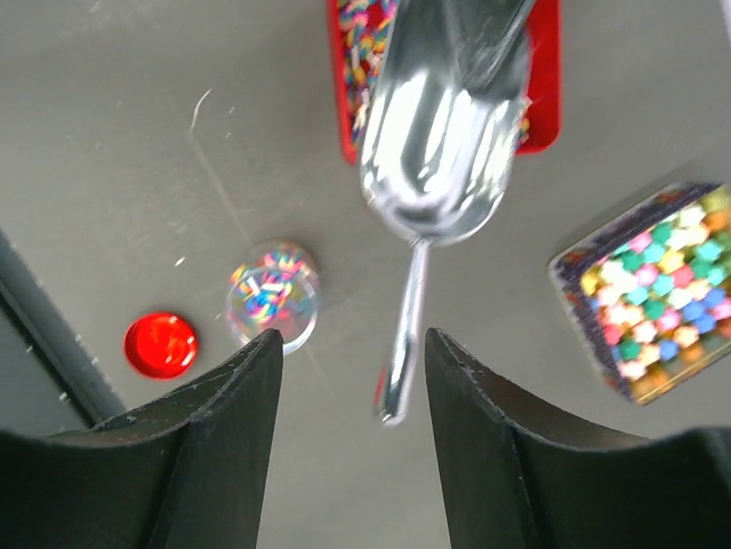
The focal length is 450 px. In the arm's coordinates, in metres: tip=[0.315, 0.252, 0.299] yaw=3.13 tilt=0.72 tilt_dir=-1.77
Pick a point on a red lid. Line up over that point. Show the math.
Red lid: pixel (161, 343)
Where the gripper would land: (308, 248)
Error right in the image ≈ -0.139 m
Error up in the image ≈ -0.089 m
Image right, in the arm's axes = (cos(yaw), sin(yaw)) = (cos(3.13), sin(3.13)) = (-1.000, 0.012)
Image up, in the arm's axes = (-sin(yaw), cos(yaw)) = (-0.012, -1.000)
Move = error right × image right + error up × image up = -0.139 × (-1.000, 0.012) + (-0.089) × (-0.012, -1.000) = (0.140, 0.087) m
Goal = tip + move = (0.315, 0.252) + (0.140, 0.087) = (0.455, 0.339) m
Distance to move = √(0.140² + 0.087²) = 0.165 m
Lined up before the move (within 0.02 m)? 0.165 ≥ 0.02, so no
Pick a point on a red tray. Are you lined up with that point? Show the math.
Red tray: pixel (544, 22)
Where the gripper would land: (308, 248)
Error right in the image ≈ 0.201 m
Error up in the image ≈ 0.199 m
Image right, in the arm's axes = (cos(yaw), sin(yaw)) = (cos(3.13), sin(3.13)) = (-1.000, 0.012)
Image up, in the arm's axes = (-sin(yaw), cos(yaw)) = (-0.012, -1.000)
Move = error right × image right + error up × image up = 0.201 × (-1.000, 0.012) + 0.199 × (-0.012, -1.000) = (-0.203, -0.197) m
Goal = tip + move = (0.315, 0.252) + (-0.203, -0.197) = (0.112, 0.055) m
Distance to move = √((-0.203)² + (-0.197)²) = 0.283 m
Lined up (within 0.02 m)? 0.283 ≥ 0.02, so no
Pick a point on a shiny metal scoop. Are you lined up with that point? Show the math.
Shiny metal scoop: pixel (438, 149)
Where the gripper would land: (308, 248)
Error right in the image ≈ 0.034 m
Error up in the image ≈ 0.064 m
Image right, in the arm's axes = (cos(yaw), sin(yaw)) = (cos(3.13), sin(3.13)) = (-1.000, 0.012)
Image up, in the arm's axes = (-sin(yaw), cos(yaw)) = (-0.012, -1.000)
Move = error right × image right + error up × image up = 0.034 × (-1.000, 0.012) + 0.064 × (-0.012, -1.000) = (-0.035, -0.064) m
Goal = tip + move = (0.315, 0.252) + (-0.035, -0.064) = (0.280, 0.188) m
Distance to move = √((-0.035)² + (-0.064)²) = 0.073 m
Lined up (within 0.02 m)? 0.073 ≥ 0.02, so no
